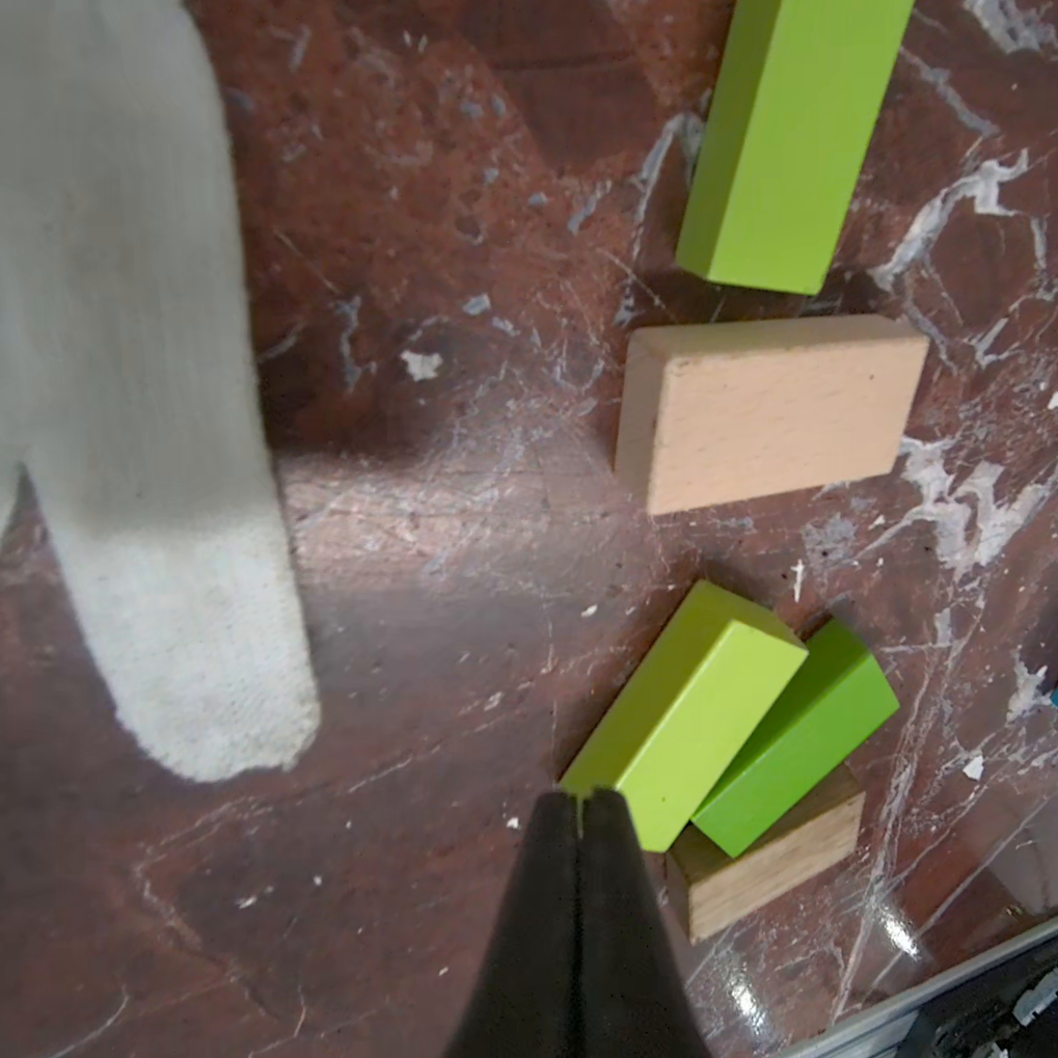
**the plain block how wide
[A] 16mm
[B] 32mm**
B

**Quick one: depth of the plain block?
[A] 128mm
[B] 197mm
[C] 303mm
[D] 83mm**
A

